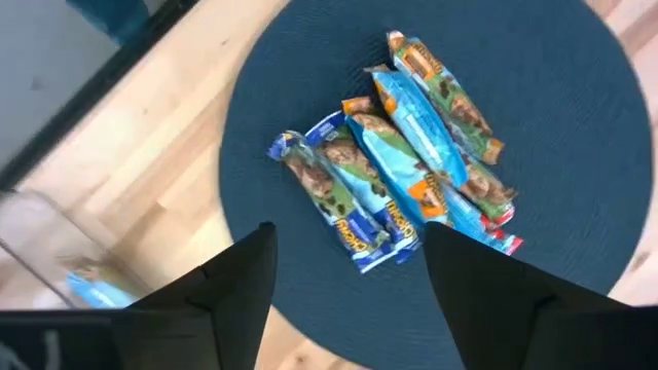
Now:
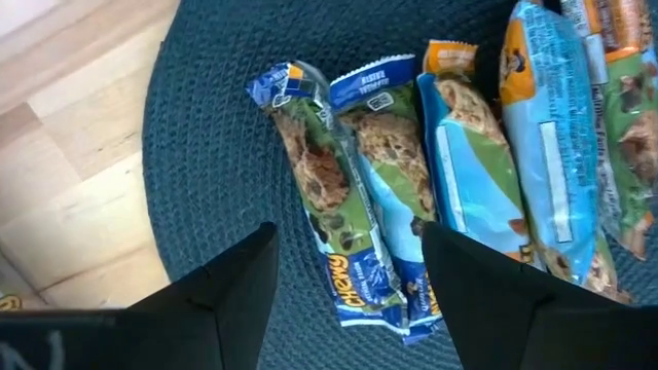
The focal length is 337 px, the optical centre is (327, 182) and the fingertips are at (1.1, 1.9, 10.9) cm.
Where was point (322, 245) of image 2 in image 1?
[330, 218]
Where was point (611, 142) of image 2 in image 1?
[447, 113]
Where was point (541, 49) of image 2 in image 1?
[390, 87]
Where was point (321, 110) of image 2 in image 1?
[305, 149]
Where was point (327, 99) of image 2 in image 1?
[306, 143]
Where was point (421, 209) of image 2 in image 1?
[372, 178]
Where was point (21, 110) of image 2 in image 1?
[155, 207]
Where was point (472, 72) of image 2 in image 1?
[369, 107]
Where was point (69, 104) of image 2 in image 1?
[179, 194]
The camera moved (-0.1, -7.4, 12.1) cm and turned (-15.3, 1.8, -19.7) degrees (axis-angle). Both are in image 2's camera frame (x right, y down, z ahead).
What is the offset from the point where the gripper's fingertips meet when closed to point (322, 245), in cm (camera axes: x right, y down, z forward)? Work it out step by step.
Match in image 1: (330, 218)
Lens distortion: small
With the camera's turn undone = (330, 218) rotated by (15.3, -1.8, 19.7) degrees = (323, 126)
Shift in y = 126 - 245 = -119 px
Pixels from centre = 126 - 182 = -56 px
Depth = (focal length · move down - pixels from centre · move ahead) / shift = (337 · (-7.4) - (-56) · 12.1) / (-119) = (-2493.8 - (-677.6)) / (-119) = -1816.2 / (-119) = 15.3 cm
Right of the camera = (x - centre x) · depth / focal length = (322 - 327) · 15.3 / 337 = -0.2 cm
Down from the camera = (y - centre y) · depth / focal length = (245 - 182) · 15.3 / 337 = 2.9 cm
Offset = (right, down, depth) - fingertips = (-0.2, 2.9, 15.3) - (1.1, 1.9, 10.9) = (-1.3, 1.0, 4.4) cm
Would closing now pinch that exact spot? no
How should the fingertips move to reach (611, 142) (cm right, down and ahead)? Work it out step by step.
Match in image 1: (447, 113)
Lens distortion: small
With the camera's turn undone = (447, 113) rotated by (15.3, -1.8, 19.7) degrees = (477, 63)
Shift in x = 477 - 611 = -134 px
Pixels from centre = 477 - 327 = 150 px
Depth = (focal length · move right - pixels from centre · move ahead) / shift = (337 · (-0.1) - 150 · 12.1) / (-134) = (-33.7 - 1815) / (-134) = -1848.7 / (-134) = 13.8 cm
Right of the camera ≈ 11.8 cm
Down from the camera ≈ -1.7 cm
Offset = (right, down, depth) - fingertips = (11.8, -1.7, 13.8) - (1.1, 1.9, 10.9) = (10.7, -3.6, 2.9) cm
Would closing now pinch that exact spot? no
